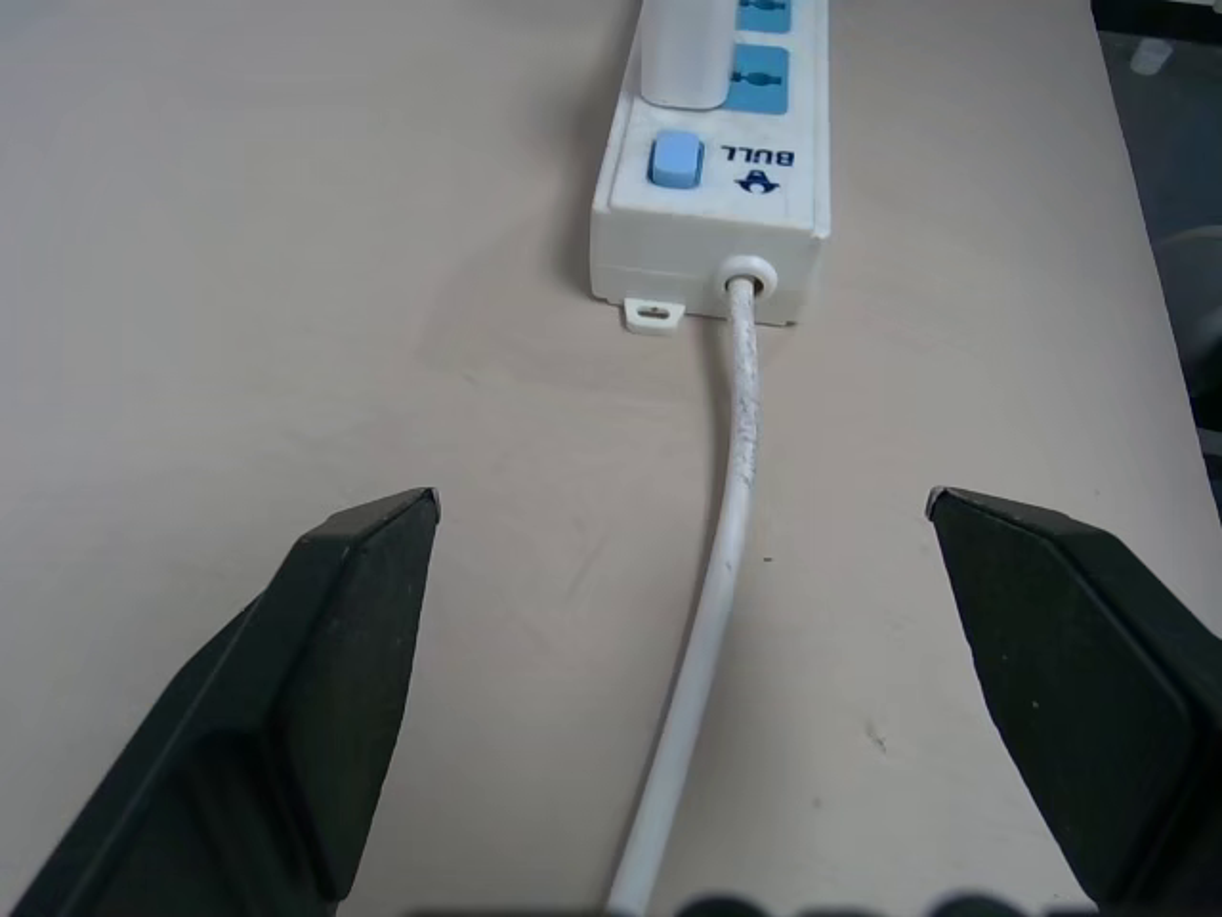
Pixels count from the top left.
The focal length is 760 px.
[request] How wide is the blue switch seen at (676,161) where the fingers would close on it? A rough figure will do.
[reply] Something like 1 cm.
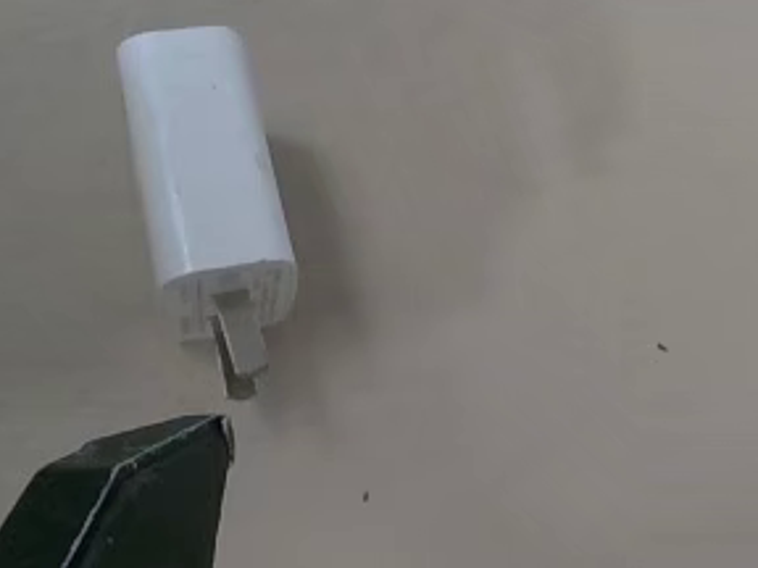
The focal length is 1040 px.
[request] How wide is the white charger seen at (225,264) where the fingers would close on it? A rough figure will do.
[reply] Something like 2 cm.
